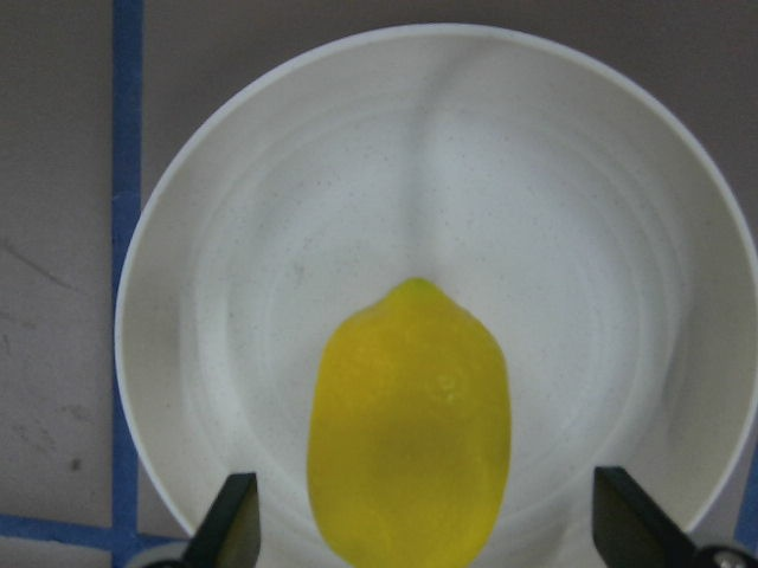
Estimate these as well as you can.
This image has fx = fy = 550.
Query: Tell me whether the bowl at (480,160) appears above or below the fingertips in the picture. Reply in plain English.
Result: The bowl at (480,160) appears above the fingertips in the picture.
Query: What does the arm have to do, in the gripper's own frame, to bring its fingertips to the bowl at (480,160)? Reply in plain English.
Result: Shift 1.9 centimetres right, 9.6 centimetres up and 2.6 centimetres forward.
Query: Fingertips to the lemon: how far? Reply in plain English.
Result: The gap is 3.1 centimetres.
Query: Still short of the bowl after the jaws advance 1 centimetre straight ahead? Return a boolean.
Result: true
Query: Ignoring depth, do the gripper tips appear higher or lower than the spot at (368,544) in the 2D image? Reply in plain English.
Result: The gripper tips are higher in the 2D image.
